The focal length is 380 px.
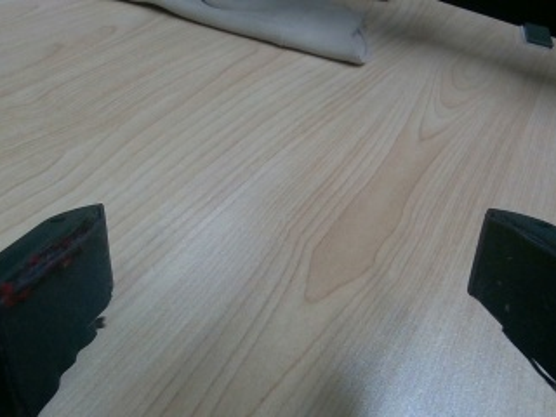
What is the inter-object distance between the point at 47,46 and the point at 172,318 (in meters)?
0.21

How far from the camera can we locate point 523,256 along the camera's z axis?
0.258ft

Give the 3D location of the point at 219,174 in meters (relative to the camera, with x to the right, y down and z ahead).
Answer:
(-0.028, -0.016, 0.177)

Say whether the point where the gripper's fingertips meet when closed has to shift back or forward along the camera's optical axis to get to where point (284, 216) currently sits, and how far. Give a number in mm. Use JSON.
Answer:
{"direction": "forward", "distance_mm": 52}

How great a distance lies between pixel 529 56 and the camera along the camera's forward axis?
321 millimetres

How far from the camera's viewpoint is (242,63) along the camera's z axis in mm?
252

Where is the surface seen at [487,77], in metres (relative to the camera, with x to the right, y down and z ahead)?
(0.153, -0.097, 0.285)

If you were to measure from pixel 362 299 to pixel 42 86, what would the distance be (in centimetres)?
20.5

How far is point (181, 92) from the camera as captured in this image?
219mm

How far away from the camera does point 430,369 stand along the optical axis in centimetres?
12.9

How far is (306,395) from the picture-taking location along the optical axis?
11.8 centimetres

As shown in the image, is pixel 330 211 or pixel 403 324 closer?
pixel 403 324

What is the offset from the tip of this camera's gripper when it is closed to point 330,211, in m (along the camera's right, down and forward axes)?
(0.021, -0.006, 0.058)

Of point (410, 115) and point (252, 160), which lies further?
point (410, 115)

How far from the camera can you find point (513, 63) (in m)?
0.31

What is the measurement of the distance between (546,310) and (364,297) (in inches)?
2.91

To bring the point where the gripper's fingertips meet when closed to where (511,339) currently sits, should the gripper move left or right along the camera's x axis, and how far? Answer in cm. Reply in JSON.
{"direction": "right", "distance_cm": 4.7}

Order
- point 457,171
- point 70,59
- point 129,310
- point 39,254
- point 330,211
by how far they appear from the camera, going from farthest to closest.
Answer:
point 70,59 → point 457,171 → point 330,211 → point 129,310 → point 39,254

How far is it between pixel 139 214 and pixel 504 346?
14.8 centimetres

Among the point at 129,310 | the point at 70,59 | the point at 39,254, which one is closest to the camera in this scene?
the point at 39,254

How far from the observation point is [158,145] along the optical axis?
186 millimetres

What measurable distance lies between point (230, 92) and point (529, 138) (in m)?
0.18

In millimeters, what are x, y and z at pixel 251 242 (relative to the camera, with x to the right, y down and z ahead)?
(-11, 14, 154)

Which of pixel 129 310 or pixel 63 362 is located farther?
pixel 129 310

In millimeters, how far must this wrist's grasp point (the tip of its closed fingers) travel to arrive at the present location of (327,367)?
48

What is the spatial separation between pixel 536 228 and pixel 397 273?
0.08 m

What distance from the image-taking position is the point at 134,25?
10.61 inches
